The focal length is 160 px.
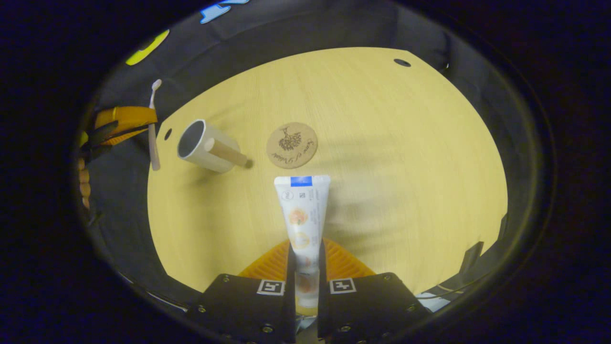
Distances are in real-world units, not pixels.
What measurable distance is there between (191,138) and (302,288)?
311mm

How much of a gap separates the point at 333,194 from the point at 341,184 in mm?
21

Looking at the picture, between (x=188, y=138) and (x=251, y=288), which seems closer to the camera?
(x=251, y=288)

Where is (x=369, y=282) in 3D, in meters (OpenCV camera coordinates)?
(0.037, 0.059, 0.065)

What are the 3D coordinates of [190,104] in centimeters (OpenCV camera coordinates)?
(-40.5, -34.0, 39.2)

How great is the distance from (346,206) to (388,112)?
0.220 meters

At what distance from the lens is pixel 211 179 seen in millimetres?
293

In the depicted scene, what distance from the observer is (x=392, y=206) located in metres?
0.214

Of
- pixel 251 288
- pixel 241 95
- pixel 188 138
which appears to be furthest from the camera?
pixel 241 95

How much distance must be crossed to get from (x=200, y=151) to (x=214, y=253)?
0.750 ft

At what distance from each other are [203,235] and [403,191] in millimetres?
394

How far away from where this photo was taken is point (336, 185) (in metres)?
0.239

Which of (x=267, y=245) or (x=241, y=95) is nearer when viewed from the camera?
(x=267, y=245)

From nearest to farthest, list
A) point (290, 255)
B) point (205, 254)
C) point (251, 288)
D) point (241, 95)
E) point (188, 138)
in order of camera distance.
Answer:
point (251, 288) → point (290, 255) → point (188, 138) → point (205, 254) → point (241, 95)

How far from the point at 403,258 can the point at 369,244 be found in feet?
0.241

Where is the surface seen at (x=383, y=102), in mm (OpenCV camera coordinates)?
(164, -192, 243)

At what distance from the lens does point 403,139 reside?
22.5cm

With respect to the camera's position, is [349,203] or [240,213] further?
[240,213]

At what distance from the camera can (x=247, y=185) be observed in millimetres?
271

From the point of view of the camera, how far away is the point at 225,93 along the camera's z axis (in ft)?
1.143

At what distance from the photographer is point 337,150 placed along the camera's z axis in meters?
0.249

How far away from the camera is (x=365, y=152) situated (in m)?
0.238

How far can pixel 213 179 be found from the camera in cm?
29.1
